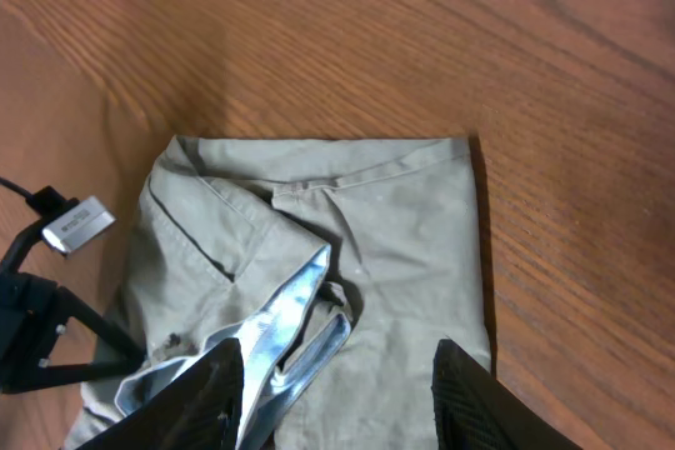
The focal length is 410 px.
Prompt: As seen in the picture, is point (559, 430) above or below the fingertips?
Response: below

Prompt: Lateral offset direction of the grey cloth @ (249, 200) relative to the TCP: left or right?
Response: left

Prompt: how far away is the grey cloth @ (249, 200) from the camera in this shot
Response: 11.4 inches

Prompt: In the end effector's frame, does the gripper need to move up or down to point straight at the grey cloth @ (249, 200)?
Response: down

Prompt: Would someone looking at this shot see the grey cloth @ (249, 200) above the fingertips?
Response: yes

